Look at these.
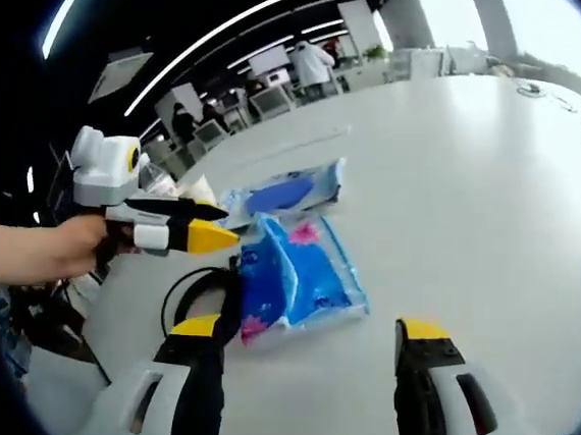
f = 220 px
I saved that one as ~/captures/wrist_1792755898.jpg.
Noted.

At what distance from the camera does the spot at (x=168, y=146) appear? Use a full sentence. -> The camera's distance to the spot at (x=168, y=146) comes out to 165.5 inches.
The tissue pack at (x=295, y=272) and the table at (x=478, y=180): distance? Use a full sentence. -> The segment joining the tissue pack at (x=295, y=272) and the table at (x=478, y=180) has a length of 9.2 inches.
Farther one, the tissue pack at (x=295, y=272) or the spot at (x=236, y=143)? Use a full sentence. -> Comparing the spot at (x=236, y=143) and the tissue pack at (x=295, y=272), the more distant object is the spot at (x=236, y=143).
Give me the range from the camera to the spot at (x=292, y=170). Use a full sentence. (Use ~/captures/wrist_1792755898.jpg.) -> From the look of it, the spot at (x=292, y=170) is 15.3 inches from the camera.
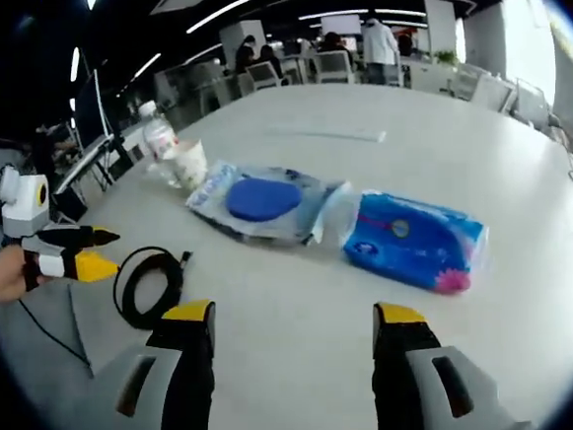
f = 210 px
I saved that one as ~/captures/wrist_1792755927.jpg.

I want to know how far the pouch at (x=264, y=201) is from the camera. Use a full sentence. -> Along the camera's viewing axis, the pouch at (x=264, y=201) is 10.3 inches out.
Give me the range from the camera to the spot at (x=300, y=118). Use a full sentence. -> The camera's distance to the spot at (x=300, y=118) comes out to 19.5 inches.
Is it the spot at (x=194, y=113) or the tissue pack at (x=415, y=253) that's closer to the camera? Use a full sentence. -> When the spot at (x=194, y=113) and the tissue pack at (x=415, y=253) are compared by distance to the camera, the closer is the tissue pack at (x=415, y=253).
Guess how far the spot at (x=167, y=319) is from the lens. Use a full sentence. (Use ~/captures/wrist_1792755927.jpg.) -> Looking through the camera, the spot at (x=167, y=319) is about 3.2 inches away.
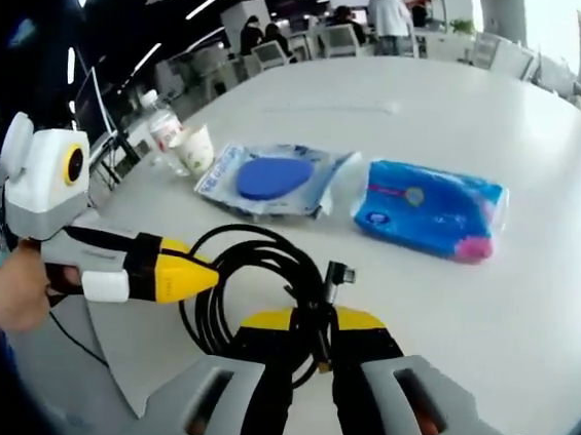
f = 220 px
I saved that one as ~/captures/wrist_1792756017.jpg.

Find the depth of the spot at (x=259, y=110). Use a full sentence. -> From the viewpoint of this photo, the spot at (x=259, y=110) is 19.4 inches away.
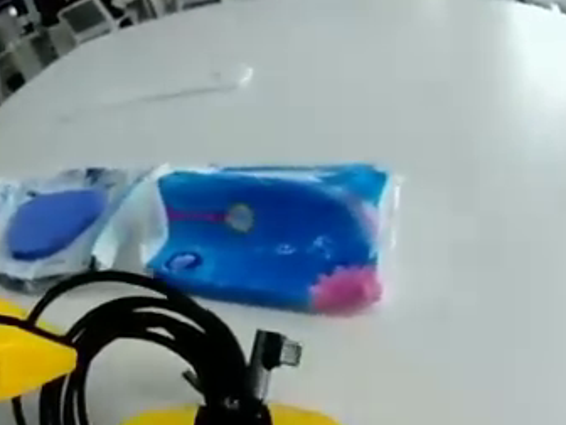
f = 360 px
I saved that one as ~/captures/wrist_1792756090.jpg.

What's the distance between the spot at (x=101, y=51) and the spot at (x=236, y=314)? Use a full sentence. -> Taking depth into account, the spot at (x=101, y=51) and the spot at (x=236, y=314) are 33.0 inches apart.
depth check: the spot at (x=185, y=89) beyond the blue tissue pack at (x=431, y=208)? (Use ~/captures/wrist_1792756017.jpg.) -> Yes.
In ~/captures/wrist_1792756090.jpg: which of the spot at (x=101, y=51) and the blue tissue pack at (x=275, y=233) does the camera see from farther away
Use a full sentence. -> Of the spot at (x=101, y=51) and the blue tissue pack at (x=275, y=233), the one sitting further away is the spot at (x=101, y=51).
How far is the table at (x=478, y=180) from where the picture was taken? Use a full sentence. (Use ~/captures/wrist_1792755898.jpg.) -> Measured from the camera, the table at (x=478, y=180) is 7.0 inches away.
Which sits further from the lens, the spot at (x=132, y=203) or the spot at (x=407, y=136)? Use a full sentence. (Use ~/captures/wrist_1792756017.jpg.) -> As for the spot at (x=407, y=136) and the spot at (x=132, y=203), the farther away is the spot at (x=132, y=203).
